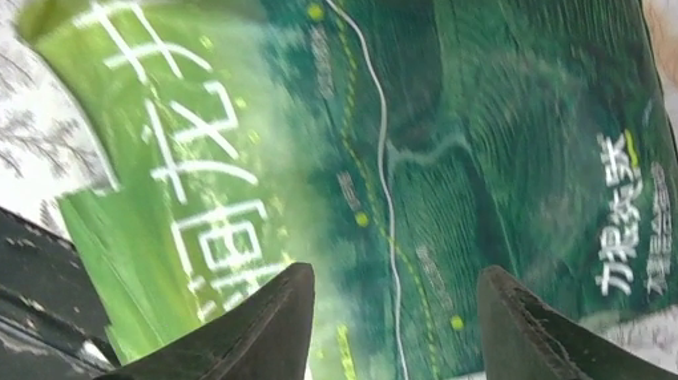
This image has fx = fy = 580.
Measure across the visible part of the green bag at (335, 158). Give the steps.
Physical span ≈ 26.6 cm
Edge pixels: (65, 221), (658, 84)
Span in the image = √((658 − 65)² + (221 − 84)²) = 609 px
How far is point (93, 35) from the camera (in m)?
0.210
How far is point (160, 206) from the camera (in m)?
0.237
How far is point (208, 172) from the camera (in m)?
0.233
